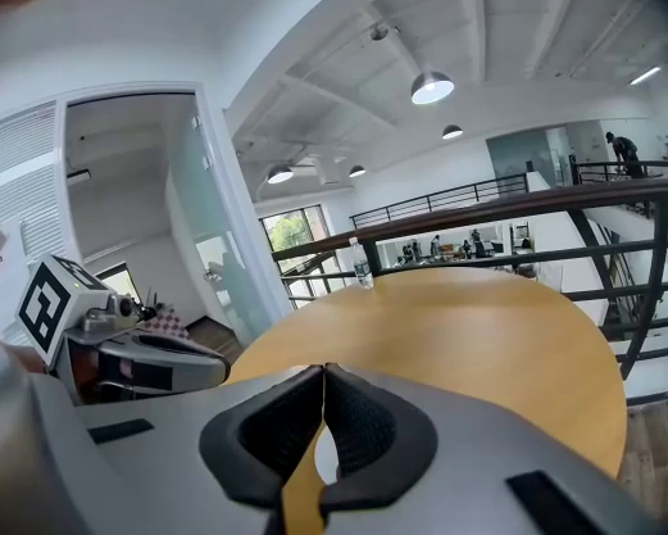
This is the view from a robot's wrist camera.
From the lens, the spot at 159,272 is about 2.73 m away.
Between the spot at 196,237 and the spot at 332,339, the nearer to the camera turns out to be the spot at 332,339.
The depth at the spot at 334,90 is 2.94 m.
Out of the spot at 464,386 and the spot at 416,286, the one further from the camera is the spot at 416,286.
